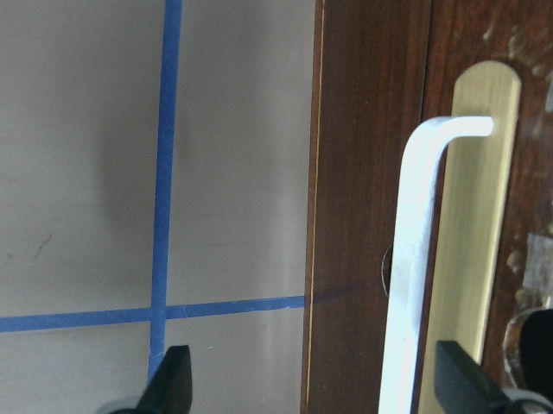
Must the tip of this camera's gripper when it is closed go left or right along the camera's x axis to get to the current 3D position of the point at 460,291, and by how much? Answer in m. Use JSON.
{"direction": "right", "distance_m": 0.063}

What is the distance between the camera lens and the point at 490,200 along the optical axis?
0.499 feet

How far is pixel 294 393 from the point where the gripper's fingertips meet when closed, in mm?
205

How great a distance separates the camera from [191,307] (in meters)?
0.286

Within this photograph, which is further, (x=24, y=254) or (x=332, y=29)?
(x=332, y=29)

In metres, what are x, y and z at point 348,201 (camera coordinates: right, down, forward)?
(0.045, -0.005, 0.257)

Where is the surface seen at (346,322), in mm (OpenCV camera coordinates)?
(45, 77, 270)

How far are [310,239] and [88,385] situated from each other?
18.4 cm

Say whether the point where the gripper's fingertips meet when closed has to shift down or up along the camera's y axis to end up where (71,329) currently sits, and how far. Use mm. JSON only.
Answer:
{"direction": "down", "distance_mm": 20}

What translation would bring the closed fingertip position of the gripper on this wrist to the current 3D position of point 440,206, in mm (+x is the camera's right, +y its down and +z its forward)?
(58, -58, 15)

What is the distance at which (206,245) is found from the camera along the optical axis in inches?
11.06

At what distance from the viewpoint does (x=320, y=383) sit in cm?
30.7

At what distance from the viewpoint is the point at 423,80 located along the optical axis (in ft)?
0.624

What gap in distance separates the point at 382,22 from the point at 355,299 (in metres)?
0.165

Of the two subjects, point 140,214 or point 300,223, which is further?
point 300,223

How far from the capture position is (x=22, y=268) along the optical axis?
0.239m

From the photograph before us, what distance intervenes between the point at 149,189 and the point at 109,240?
1.61 inches

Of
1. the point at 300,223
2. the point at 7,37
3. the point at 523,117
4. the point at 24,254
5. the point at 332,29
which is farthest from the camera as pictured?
the point at 300,223

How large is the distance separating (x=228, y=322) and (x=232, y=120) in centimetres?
14.8

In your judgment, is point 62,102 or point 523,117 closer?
point 523,117

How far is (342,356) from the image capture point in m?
0.278

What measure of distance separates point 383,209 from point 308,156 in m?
0.091

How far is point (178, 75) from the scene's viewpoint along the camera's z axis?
0.251 meters

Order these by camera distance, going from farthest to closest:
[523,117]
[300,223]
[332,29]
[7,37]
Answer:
[300,223], [332,29], [7,37], [523,117]

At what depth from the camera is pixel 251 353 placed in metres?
0.314

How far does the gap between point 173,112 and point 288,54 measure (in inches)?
3.51

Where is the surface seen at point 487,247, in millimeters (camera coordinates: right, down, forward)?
(80, 15, 154)
